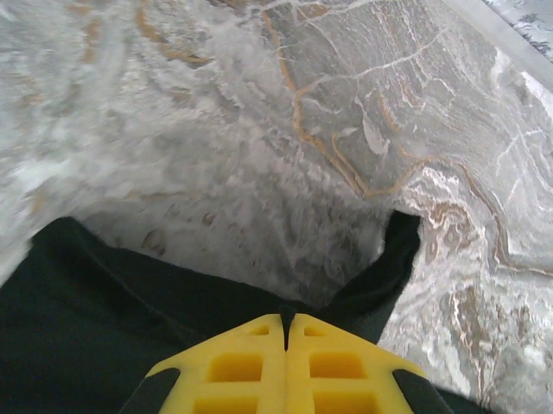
> What is the distance between the camera and point (473, 395)? (Unit: inches) Say it as you would aloud.
twelve inches
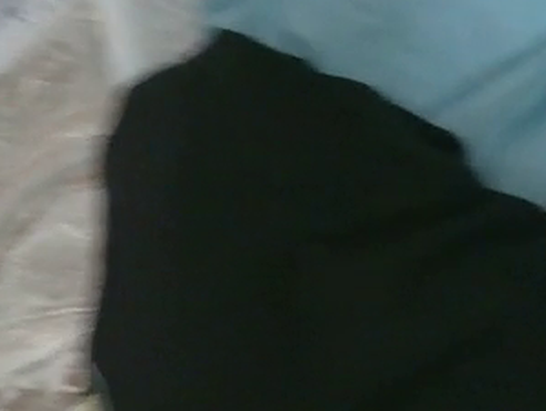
> What is the distance between the camera and point (322, 318)? (Unit: inches) Say it as you would aloud.
eight inches
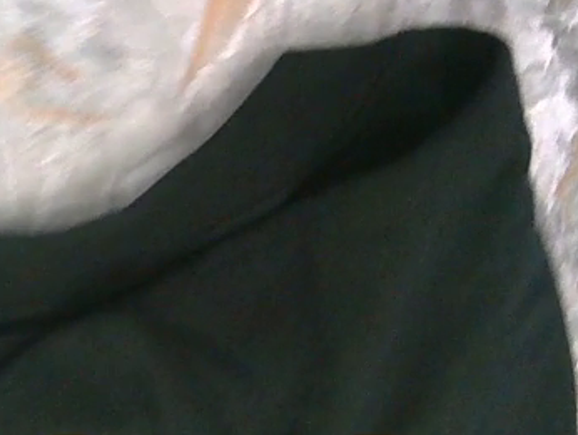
> What is the distance between the camera and point (538, 360)? (Unit: inches) Say it as you would aloud.
eight inches
